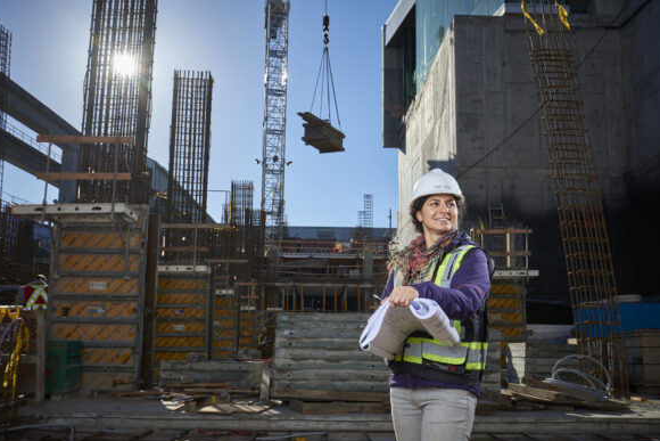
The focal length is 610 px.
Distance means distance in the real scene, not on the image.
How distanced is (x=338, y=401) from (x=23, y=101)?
27.2 m

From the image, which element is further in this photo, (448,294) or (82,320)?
(82,320)

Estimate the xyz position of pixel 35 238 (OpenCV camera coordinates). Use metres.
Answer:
(-15.06, 0.93, 31.05)

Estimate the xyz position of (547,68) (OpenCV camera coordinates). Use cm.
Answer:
(856, -595, 2395)

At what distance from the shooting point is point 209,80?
960 inches

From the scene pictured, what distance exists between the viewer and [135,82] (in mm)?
19099

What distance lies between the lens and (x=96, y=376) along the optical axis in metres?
10.3

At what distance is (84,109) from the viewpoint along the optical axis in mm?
18544

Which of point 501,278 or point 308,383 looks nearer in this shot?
point 308,383

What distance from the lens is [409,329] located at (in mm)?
2455

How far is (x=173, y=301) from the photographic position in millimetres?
15742

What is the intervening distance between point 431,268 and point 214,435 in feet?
17.2

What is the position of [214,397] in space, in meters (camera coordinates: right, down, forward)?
(-1.72, 2.62, 9.04)

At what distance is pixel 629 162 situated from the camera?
26310 millimetres

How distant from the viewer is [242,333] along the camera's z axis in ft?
82.7

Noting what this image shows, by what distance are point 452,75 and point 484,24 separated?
8.75ft

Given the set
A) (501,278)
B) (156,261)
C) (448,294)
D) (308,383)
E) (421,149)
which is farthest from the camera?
(421,149)

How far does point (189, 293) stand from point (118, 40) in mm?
9051

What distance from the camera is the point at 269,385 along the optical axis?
932 centimetres

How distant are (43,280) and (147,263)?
228 centimetres

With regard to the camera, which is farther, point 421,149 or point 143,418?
point 421,149

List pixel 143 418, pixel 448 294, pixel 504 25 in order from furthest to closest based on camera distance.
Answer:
pixel 504 25
pixel 143 418
pixel 448 294

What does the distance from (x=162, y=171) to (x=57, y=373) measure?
41.2 meters
